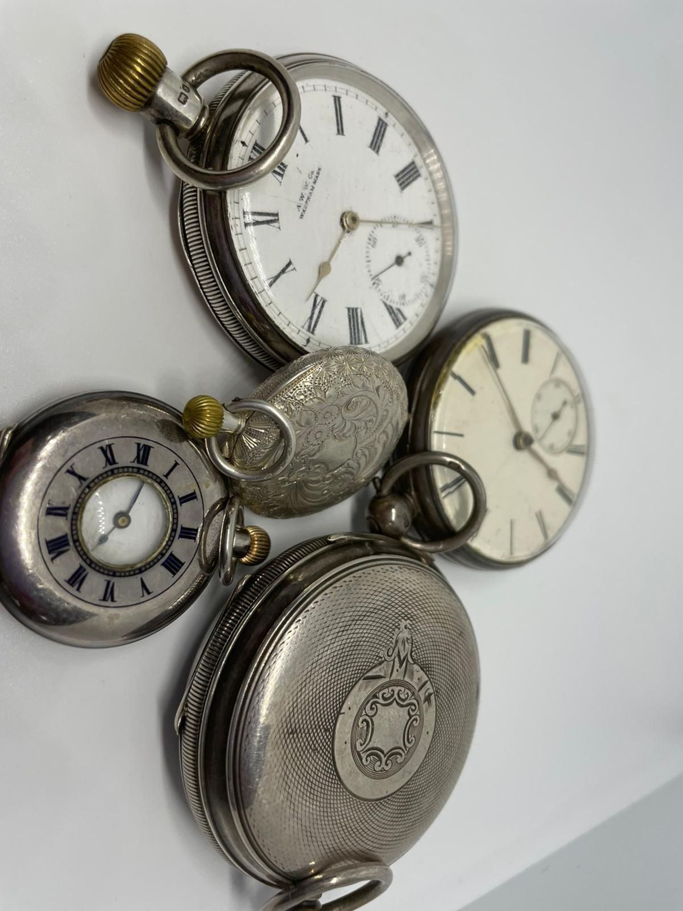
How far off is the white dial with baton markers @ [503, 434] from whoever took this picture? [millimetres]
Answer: 217
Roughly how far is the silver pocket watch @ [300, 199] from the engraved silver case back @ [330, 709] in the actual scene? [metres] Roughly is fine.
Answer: 0.08
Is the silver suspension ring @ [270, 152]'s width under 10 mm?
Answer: no
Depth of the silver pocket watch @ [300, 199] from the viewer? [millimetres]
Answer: 180
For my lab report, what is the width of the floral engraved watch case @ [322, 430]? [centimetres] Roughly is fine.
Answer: 3
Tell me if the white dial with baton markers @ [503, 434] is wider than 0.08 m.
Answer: no
